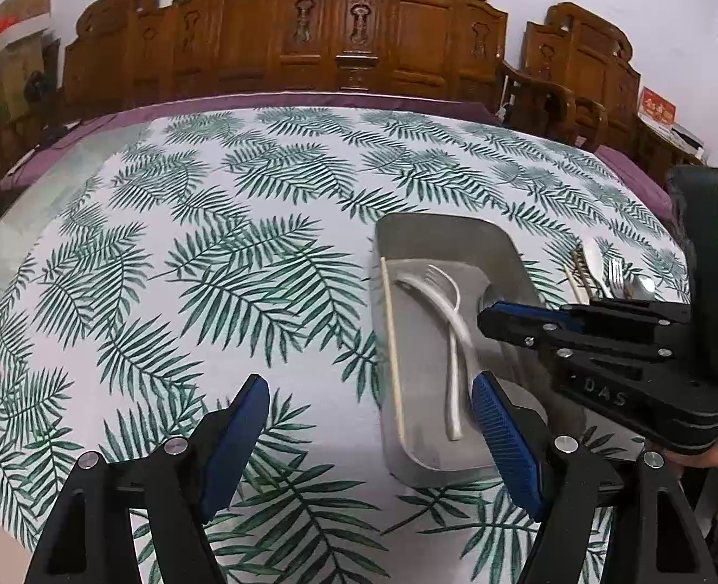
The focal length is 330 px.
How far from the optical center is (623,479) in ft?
0.18

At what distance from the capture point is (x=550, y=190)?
0.47 meters

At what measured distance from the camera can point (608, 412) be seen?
98 millimetres

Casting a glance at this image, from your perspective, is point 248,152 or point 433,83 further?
point 433,83

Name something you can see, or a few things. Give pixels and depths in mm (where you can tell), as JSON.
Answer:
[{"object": "white plastic fork", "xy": [451, 351], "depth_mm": 249}, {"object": "grey metal tray", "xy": [400, 237], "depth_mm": 298}, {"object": "wooden chopstick", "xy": [392, 346]}]

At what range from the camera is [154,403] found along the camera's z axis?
0.662ft

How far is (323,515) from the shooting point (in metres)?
0.17

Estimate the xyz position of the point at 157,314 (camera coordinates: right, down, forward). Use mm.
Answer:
(-177, 20, 255)

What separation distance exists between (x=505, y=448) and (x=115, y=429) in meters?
0.25

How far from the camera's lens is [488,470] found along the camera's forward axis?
0.16 meters

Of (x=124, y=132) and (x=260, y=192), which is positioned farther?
(x=124, y=132)

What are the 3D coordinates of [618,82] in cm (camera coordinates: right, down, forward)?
(124.6, -102.5, 100.2)

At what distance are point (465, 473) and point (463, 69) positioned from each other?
1406 mm

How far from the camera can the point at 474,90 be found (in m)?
1.13

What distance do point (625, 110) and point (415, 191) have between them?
63.08 inches

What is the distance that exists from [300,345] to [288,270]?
0.08 metres

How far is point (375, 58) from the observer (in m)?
1.07

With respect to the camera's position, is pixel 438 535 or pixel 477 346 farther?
pixel 477 346
